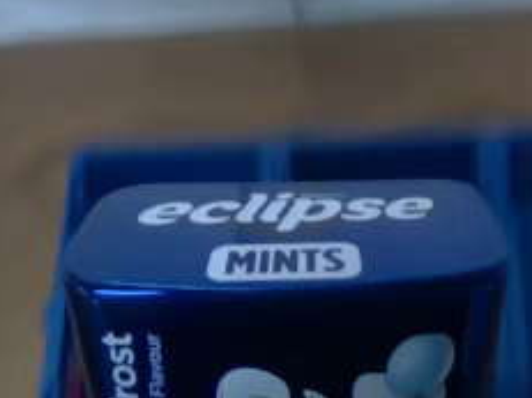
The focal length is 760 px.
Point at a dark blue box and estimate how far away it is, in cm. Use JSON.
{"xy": [289, 376], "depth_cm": 6.2}
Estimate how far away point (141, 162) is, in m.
0.364
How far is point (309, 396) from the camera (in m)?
0.063
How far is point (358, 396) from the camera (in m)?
0.063
